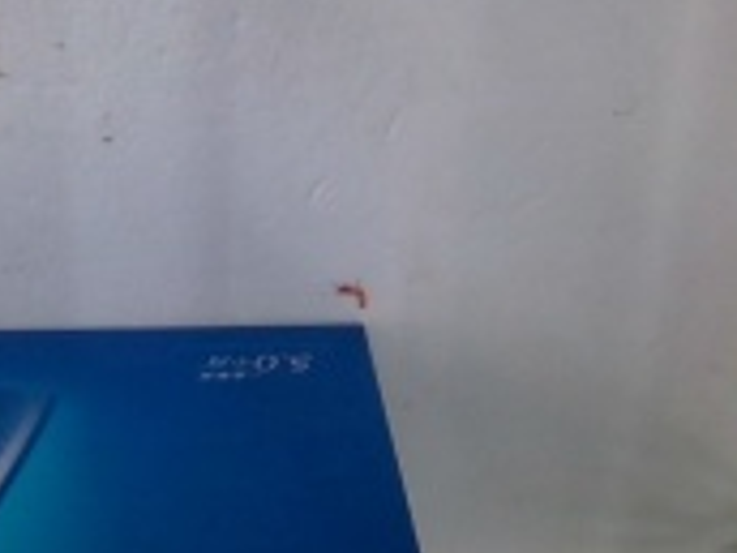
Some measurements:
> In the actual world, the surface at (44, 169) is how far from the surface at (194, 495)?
The surface at (44, 169) and the surface at (194, 495) sit about 12.3 centimeters from each other.
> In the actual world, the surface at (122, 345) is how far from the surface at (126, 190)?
The surface at (122, 345) and the surface at (126, 190) sit about 4.9 centimeters from each other.
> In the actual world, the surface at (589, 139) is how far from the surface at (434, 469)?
The surface at (589, 139) and the surface at (434, 469) sit about 12.4 centimeters from each other.
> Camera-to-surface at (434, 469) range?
The z-distance from the camera to the surface at (434, 469) is 33.4 centimeters.
